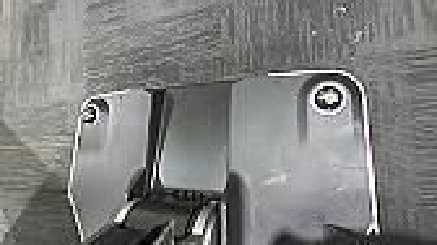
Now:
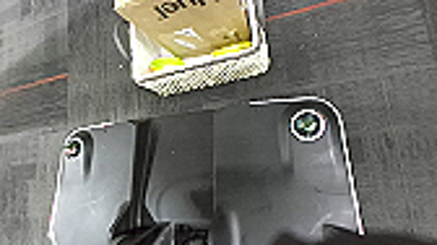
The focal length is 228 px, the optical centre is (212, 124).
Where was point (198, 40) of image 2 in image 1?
out of view
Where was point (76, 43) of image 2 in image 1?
out of view
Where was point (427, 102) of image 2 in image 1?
out of view
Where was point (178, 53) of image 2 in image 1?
out of view
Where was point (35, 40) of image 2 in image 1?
out of view
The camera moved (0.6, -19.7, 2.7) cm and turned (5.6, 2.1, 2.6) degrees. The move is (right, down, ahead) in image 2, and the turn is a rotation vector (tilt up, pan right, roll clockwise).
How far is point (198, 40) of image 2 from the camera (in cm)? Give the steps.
In image 1: out of view, so can't triangulate
Depth ~ 66.5 cm
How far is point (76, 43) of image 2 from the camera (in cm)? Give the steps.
In image 1: out of view, so can't triangulate
Depth ~ 100.4 cm
